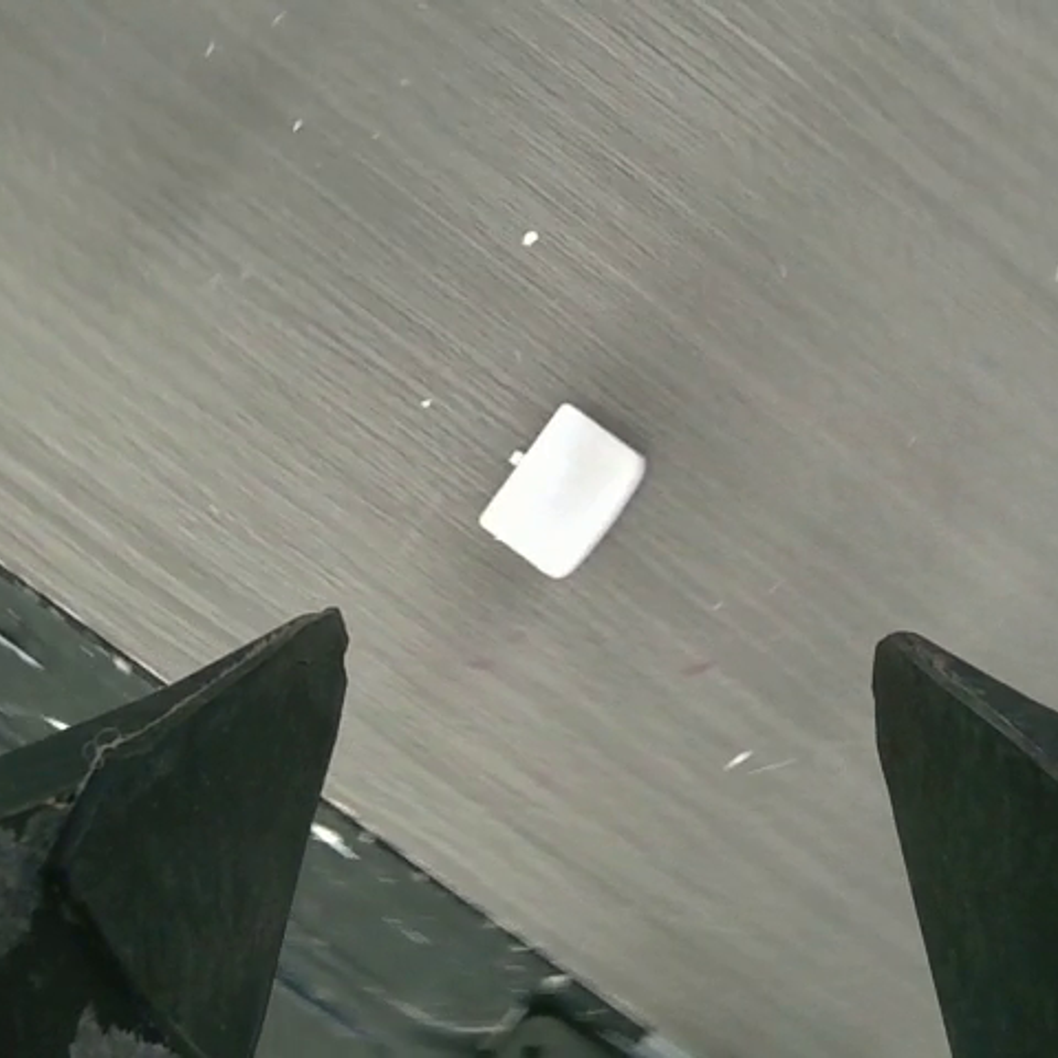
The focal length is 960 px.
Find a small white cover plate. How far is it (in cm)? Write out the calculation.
Pixel: (565, 488)
Edge pixels: (516, 552), (607, 430)
Size in the image = √((607 - 516)² + (552 - 430)²) = 152 px
Physical size ≈ 4.9 cm
Distance = focal length · physical size / size in the image = 960 · 4.9 / 152 = 30.9 cm
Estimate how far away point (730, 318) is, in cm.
30.9
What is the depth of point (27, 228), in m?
0.298
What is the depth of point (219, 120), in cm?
29.6
